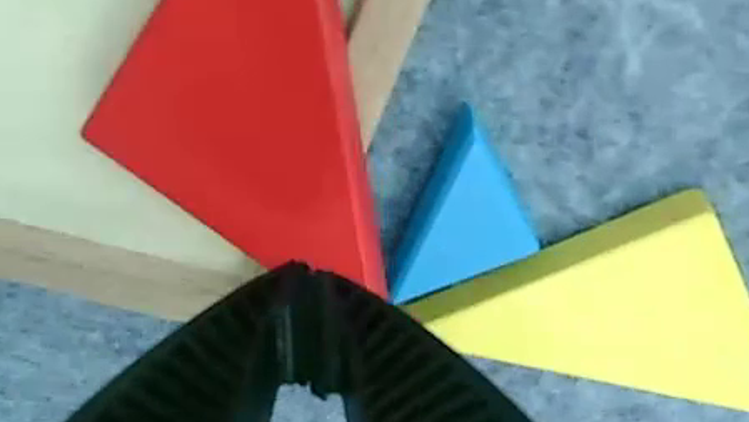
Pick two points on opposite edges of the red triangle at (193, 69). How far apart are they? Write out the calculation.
True size ~ 4.0 cm
Opposite edges: (111, 83), (346, 45)
Size in the image = sqrt((346 - 111)**2 + (83 - 45)**2) = 238 px
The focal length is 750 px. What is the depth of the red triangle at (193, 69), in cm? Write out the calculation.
Depth = focal length * true size / size in the image = 750 * 4.0 / 238 = 12.6 cm
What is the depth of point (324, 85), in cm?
12.0
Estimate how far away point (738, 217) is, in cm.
15.2
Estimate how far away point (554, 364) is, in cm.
16.0
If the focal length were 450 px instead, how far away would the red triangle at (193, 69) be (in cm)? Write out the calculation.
Depth = focal length * true size / size in the image = 450 * 4.0 / 238 = 7.6 cm
